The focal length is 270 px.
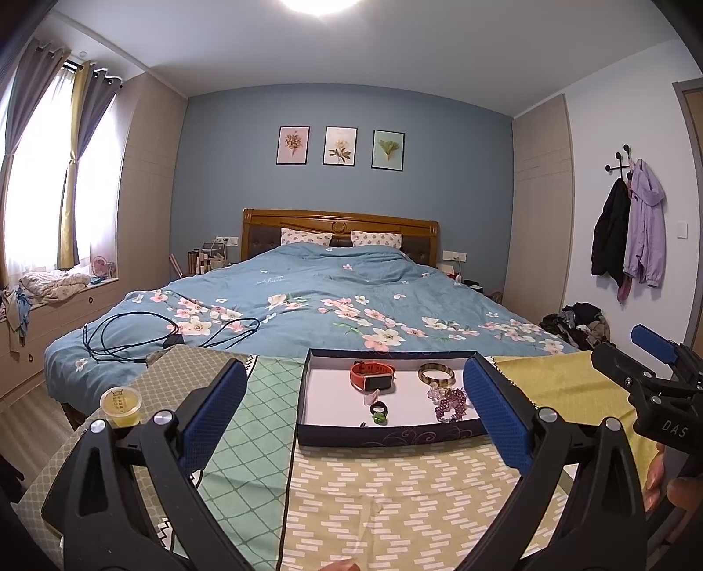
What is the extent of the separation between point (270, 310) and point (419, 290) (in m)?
0.843

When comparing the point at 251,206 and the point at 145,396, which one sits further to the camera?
the point at 251,206

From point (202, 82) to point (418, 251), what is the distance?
9.315 feet

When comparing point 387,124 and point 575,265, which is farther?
point 387,124

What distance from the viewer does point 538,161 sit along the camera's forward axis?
6.392ft

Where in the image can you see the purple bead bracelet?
(450,403)

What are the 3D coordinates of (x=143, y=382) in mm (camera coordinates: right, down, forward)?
(-304, 144, 282)

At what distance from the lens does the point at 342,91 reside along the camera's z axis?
222.1 cm

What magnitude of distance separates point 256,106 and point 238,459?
2.969m

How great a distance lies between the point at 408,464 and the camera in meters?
0.232

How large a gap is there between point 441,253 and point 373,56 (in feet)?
6.428

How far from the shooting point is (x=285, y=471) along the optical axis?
0.685 ft

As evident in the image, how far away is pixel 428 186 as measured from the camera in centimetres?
242.7

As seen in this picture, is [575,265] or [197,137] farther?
[197,137]

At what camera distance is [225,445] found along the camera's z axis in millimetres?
225

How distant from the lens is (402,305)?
1193 mm

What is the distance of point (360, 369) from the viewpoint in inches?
16.38

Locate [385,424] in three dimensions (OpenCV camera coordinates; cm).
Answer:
(3.8, 17.3, 29.5)
